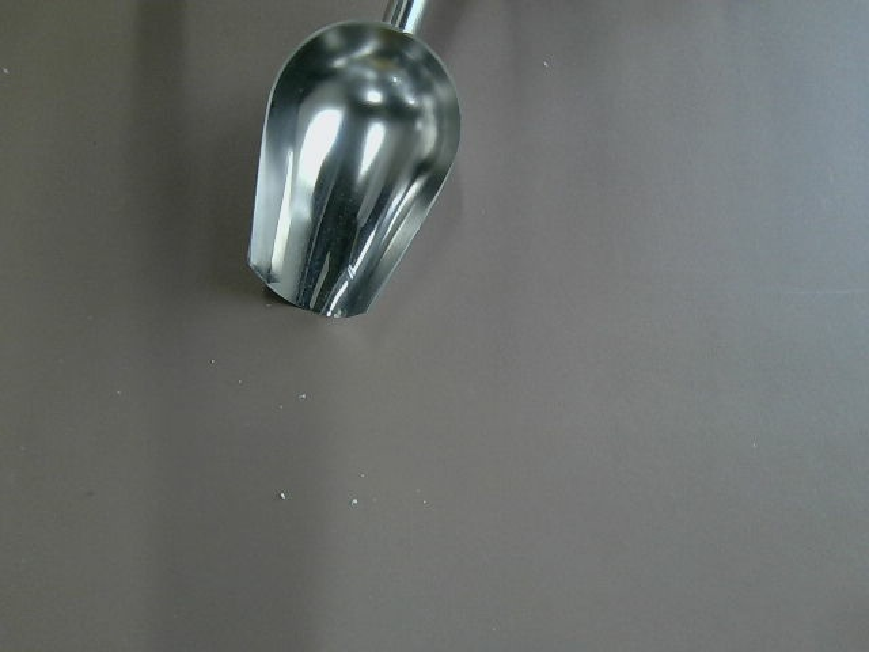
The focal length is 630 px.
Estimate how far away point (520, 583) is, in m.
0.34
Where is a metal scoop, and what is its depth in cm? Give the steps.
Pixel: (360, 135)
Endpoints: (262, 142), (449, 169)
Size in the image = sqrt((449 - 262)^2 + (169 - 142)^2) = 189 px
Physical size ≈ 9.4 cm
Depth = focal length * physical size / size in the image = 630 * 9.4 / 189 = 31.3 cm
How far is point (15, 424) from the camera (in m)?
0.34
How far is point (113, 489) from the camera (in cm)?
34.4
